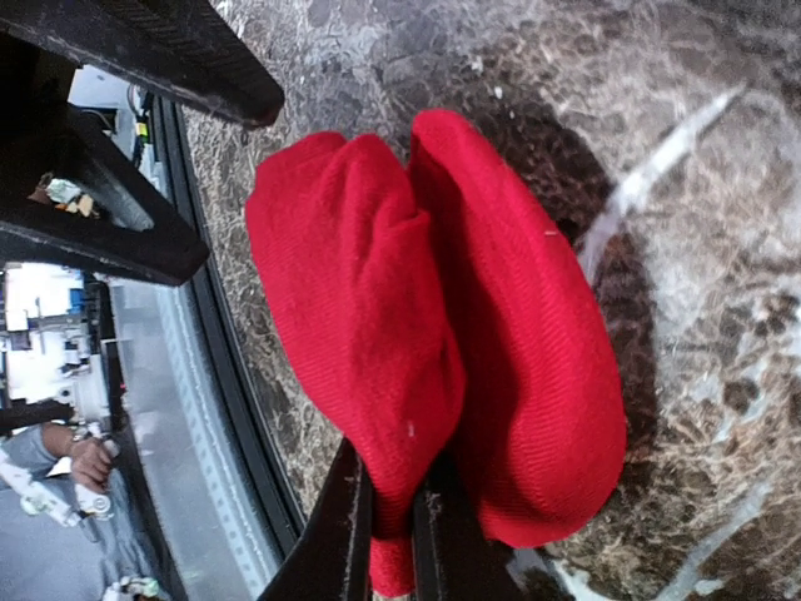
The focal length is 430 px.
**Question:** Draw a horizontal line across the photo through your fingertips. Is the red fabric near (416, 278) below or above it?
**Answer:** above

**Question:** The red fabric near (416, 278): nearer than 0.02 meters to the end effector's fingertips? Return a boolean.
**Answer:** false

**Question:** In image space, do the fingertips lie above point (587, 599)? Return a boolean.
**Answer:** true

